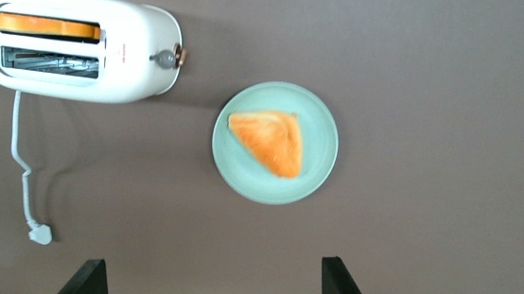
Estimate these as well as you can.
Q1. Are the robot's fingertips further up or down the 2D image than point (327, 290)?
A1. up

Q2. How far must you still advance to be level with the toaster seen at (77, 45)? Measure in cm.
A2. 30.5

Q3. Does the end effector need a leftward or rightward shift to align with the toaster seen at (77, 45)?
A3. left

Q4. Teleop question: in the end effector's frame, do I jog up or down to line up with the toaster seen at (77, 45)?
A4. up

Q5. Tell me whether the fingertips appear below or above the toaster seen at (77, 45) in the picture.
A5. below

